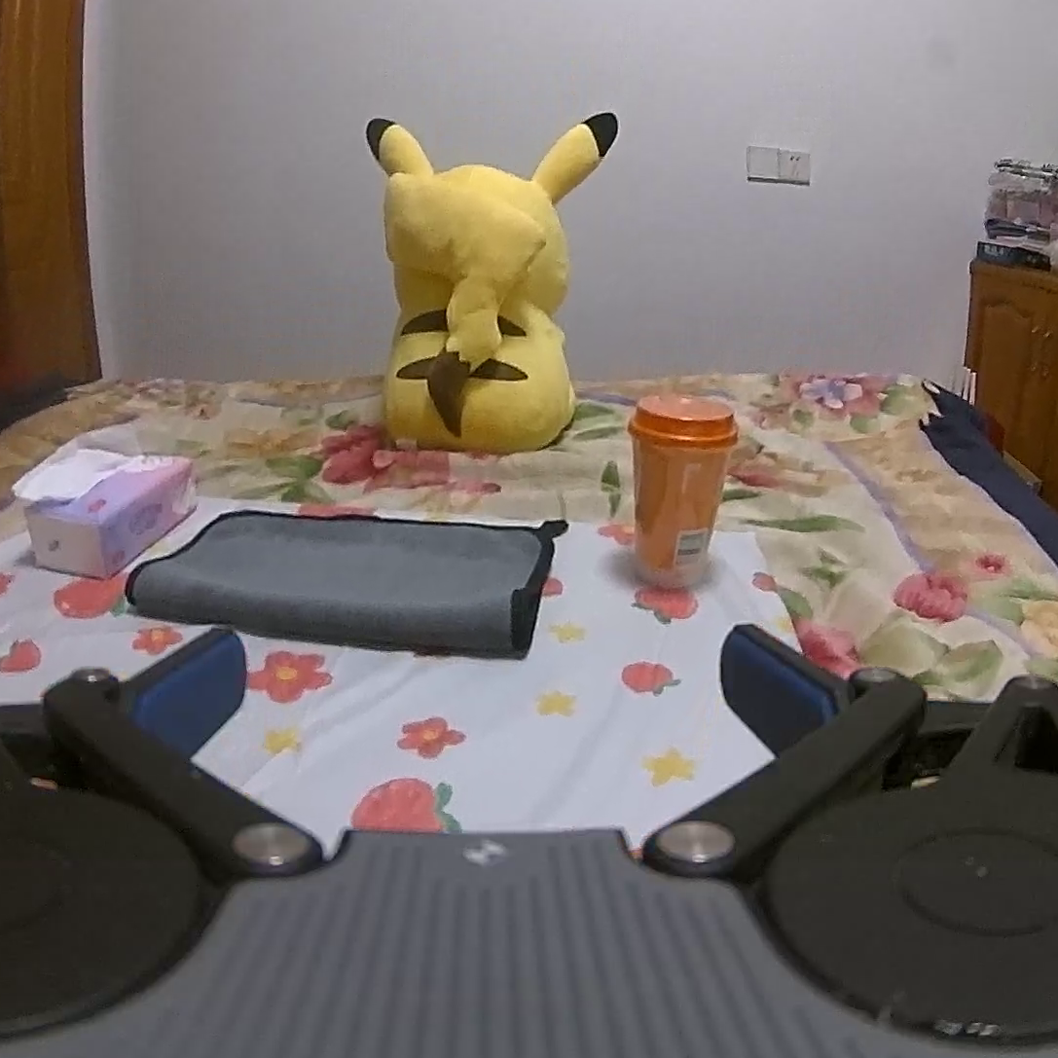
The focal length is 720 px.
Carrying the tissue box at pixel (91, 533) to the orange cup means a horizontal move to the right in the frame.
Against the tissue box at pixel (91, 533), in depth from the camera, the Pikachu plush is farther.
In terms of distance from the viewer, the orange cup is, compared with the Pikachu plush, closer.
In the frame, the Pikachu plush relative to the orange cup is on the left.
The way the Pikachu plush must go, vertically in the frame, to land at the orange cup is down.
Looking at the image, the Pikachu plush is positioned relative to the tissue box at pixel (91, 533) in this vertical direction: up.
